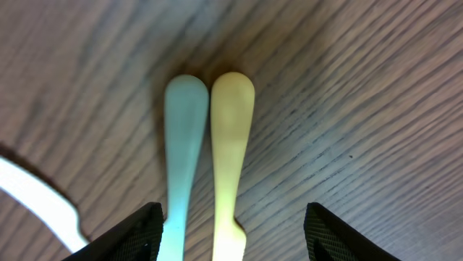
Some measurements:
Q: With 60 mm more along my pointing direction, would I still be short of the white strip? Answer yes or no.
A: No
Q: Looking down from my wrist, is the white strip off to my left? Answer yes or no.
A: Yes
